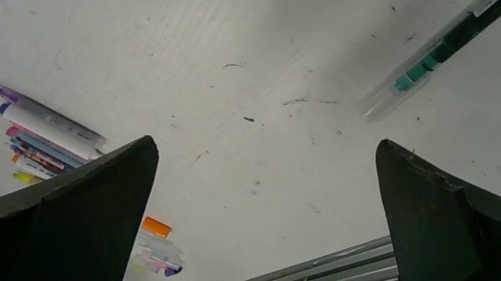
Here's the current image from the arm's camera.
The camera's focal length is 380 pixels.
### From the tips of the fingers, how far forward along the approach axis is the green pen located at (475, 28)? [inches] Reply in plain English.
The forward distance from the fingertips along the gripper's pointing direction to the green pen located at (475, 28) is 2.2in.

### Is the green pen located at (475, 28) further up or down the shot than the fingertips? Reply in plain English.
In the shot, the green pen located at (475, 28) appears further up.

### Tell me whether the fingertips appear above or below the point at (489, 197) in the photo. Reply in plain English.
The fingertips appear above the point at (489, 197) in the photo.

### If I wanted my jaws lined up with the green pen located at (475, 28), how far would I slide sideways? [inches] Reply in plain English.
The lateral move that lines the hand up with the green pen located at (475, 28) is 3.7in right.

